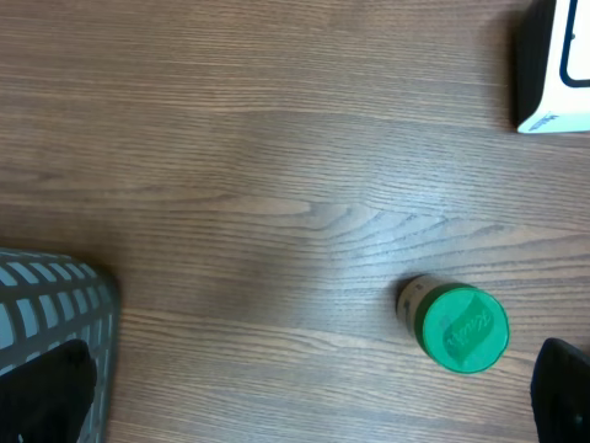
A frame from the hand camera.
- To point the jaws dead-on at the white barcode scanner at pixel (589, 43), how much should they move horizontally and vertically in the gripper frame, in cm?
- The gripper should go 23.5 cm to the right and 6.2 cm up.
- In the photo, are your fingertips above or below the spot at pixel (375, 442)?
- In the photo, the fingertips are above the spot at pixel (375, 442).
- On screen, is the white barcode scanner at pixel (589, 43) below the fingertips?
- No.
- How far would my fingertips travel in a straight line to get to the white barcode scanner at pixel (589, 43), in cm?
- 36.3 cm, roughly.
